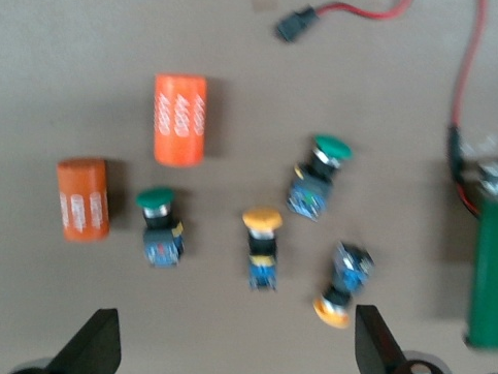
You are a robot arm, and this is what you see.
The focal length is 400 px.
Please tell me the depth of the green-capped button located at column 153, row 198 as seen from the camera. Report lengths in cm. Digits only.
40.6
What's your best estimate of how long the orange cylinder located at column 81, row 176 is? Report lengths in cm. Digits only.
8.4
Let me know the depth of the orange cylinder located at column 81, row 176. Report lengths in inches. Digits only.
15.3
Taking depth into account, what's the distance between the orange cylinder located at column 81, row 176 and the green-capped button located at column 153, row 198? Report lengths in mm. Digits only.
71
